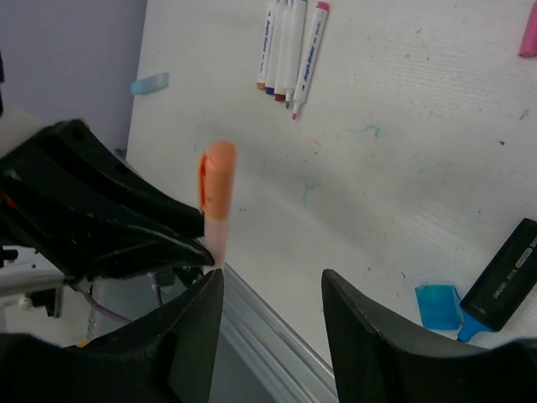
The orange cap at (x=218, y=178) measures 1.8 centimetres across.
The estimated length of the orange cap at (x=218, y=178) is 4.2 centimetres.
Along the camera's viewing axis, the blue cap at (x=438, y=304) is 24.3 centimetres out.
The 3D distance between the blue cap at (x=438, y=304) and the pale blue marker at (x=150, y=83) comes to 55.3 centimetres.
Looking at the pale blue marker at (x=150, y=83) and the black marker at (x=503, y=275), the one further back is the pale blue marker.
